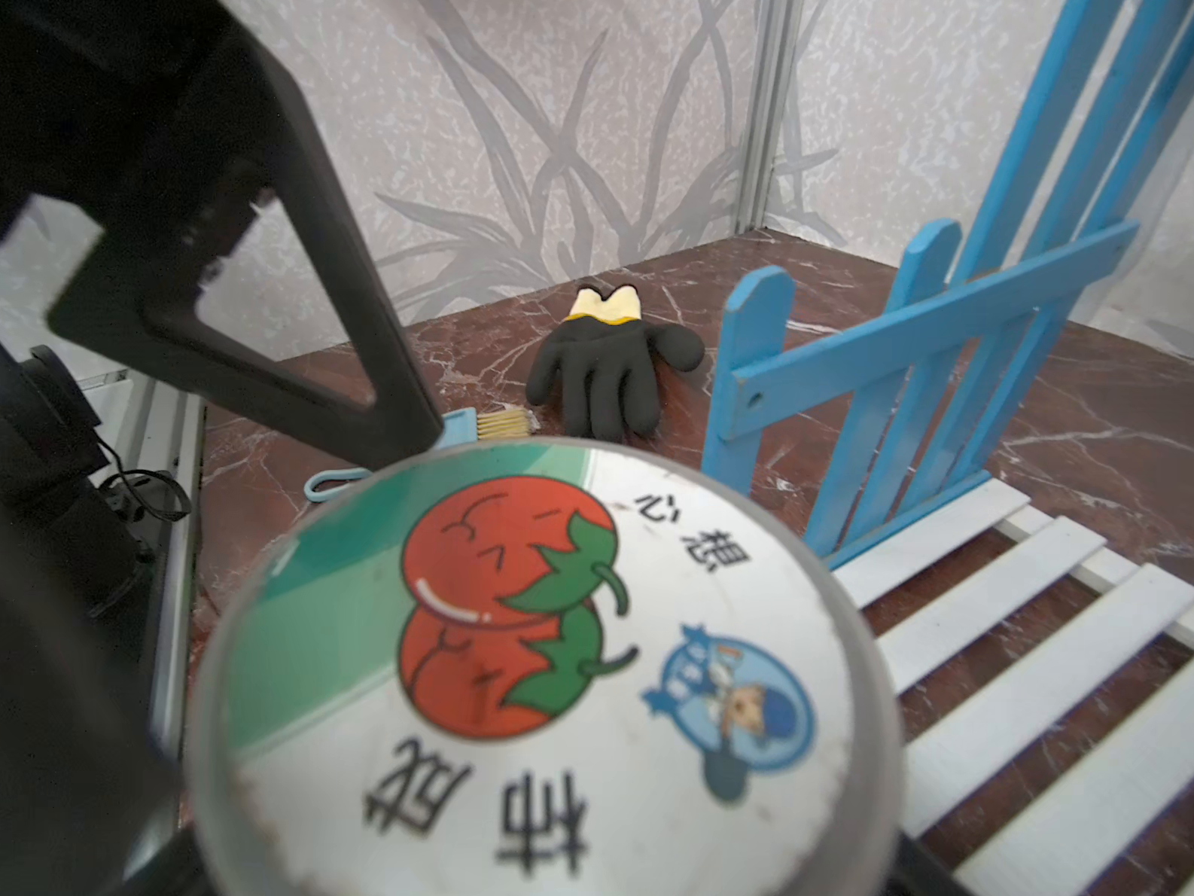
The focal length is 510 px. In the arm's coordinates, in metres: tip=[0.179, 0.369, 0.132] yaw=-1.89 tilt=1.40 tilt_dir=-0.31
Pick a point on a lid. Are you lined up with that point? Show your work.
Lid: at (516, 562)
Where the gripper would land if it went straight down: (541, 745)
Offset right in the picture ≈ 0.000 m
Offset up in the picture ≈ 0.003 m
Picture right, in the arm's axes = (cos(yaw), sin(yaw)) = (cos(-1.89), sin(-1.89)) = (-0.314, -0.949)
Picture up, in the arm's axes = (-sin(yaw), cos(yaw)) = (0.949, -0.314)
Move = offset right × picture right + offset up × picture up = 0.000 × (-0.314, -0.949) + 0.003 × (0.949, -0.314) = (0.003, -0.001) m
New position = tip + move = (0.179, 0.369) + (0.003, -0.001) = (0.182, 0.368) m
Distance to move = √(0.003² + (-0.001)²) = 0.003 m
Lined up (within 0.02 m)? 0.003 < 0.02, so yes
